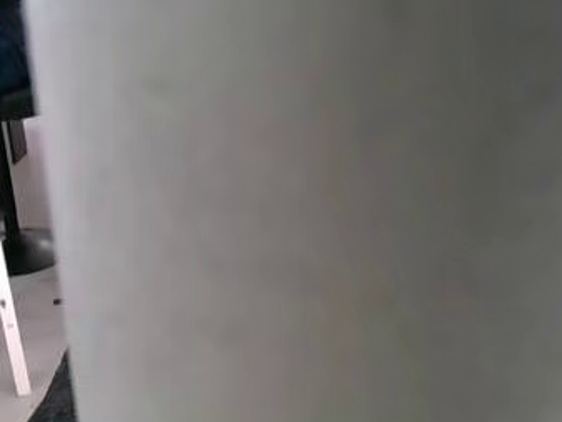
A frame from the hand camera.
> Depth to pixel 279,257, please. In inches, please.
2.0
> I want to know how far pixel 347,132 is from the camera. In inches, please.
1.9
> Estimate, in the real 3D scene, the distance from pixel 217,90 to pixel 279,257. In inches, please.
0.5
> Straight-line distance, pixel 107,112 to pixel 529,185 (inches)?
1.2
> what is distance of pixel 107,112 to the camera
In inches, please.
2.1
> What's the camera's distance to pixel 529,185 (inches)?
1.9
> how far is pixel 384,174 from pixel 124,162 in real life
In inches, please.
0.8
